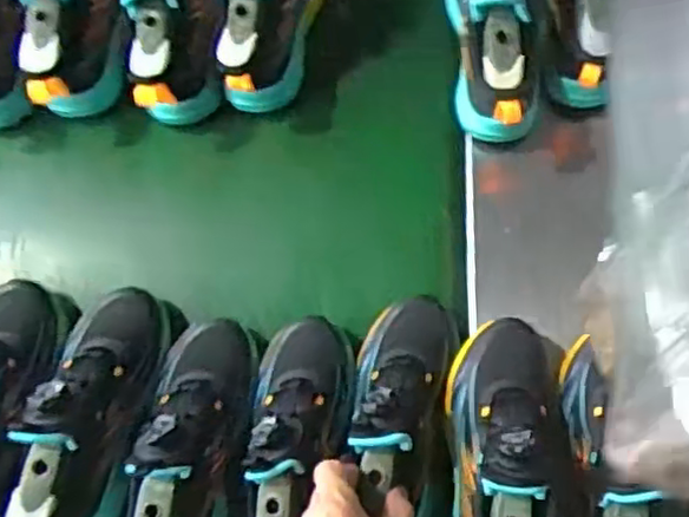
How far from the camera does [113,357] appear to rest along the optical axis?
26.80 inches

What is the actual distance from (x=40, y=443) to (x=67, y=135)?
35.7 centimetres

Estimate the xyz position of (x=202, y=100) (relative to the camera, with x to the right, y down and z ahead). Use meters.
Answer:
(-0.134, -0.151, 0.776)

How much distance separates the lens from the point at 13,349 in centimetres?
69.9

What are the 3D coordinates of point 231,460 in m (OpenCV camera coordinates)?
(-0.093, 0.170, 0.668)

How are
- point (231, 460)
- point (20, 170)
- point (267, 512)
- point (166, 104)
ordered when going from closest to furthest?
point (267, 512) < point (231, 460) < point (166, 104) < point (20, 170)

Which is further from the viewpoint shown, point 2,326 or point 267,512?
point 2,326

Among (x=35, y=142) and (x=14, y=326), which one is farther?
(x=35, y=142)

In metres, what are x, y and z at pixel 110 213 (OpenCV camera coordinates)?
(-0.231, -0.045, 0.813)

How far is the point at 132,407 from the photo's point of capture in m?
0.68

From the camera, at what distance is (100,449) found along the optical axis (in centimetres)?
65.6

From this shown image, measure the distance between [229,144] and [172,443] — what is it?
34.8 cm

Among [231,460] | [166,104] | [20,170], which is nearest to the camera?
[231,460]

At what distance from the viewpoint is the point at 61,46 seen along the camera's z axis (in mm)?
779

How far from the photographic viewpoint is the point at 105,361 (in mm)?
675

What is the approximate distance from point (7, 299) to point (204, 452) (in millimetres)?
256

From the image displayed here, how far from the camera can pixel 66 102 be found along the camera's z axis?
792 millimetres

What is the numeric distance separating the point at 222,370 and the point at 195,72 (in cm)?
28.8

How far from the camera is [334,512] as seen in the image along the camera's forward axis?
1.719ft

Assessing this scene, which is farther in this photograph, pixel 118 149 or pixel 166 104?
pixel 118 149

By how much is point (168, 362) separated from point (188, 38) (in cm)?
30.4

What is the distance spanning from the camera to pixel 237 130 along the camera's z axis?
838mm

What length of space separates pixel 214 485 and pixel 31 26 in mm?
451
